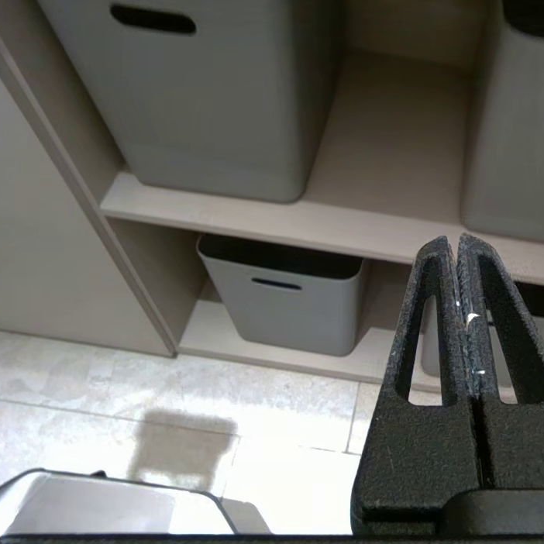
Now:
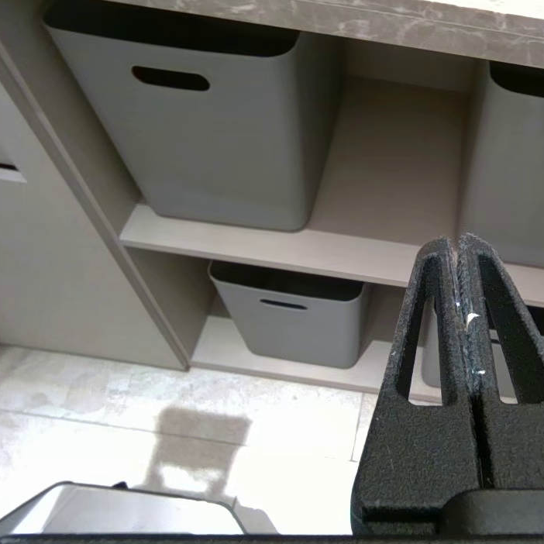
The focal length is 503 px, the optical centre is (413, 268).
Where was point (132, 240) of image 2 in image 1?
[113, 210]
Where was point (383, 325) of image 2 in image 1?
[382, 307]
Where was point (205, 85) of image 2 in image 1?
[191, 28]
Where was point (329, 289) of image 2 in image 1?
[326, 266]
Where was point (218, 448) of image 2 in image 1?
[205, 438]
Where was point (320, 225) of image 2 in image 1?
[316, 197]
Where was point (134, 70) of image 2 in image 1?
[112, 8]
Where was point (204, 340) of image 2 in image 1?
[193, 325]
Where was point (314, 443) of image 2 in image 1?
[307, 434]
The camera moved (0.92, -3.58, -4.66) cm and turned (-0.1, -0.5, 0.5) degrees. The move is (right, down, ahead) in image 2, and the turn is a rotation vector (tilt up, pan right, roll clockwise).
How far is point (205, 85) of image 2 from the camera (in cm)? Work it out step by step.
Same point in image 1: (191, 28)
Lens distortion: small
With the camera's turn undone = (191, 28) rotated by (0.1, 0.5, -0.5) degrees = (194, 30)
Disparity in y = 30 − 85 = -55 px
Pixels from centre = 30 − 268 = -238 px
Depth = (focal length × move down − pixels from centre × move ahead) ÷ disparity = (503 × (-3.58) − (-238) × (-4.66)) ÷ (-55) = (-1800.74 − 1109.08) ÷ (-55) = -2909.82 ÷ (-55) = 52.9 cm
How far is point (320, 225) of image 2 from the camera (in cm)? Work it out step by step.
Same point in image 1: (316, 197)
Lens distortion: small
With the camera's turn undone = (316, 197) rotated by (0.1, 0.5, -0.5) degrees = (320, 197)
Disparity in y = 197 − 225 = -28 px
Pixels from centre = 197 − 268 = -71 px
Depth = (focal length × move down − pixels from centre × move ahead) ÷ disparity = (503 × (-3.58) − (-71) × (-4.66)) ÷ (-28) = (-1800.74 − 330.86) ÷ (-28) = -2131.6 ÷ (-28) = 76.1 cm
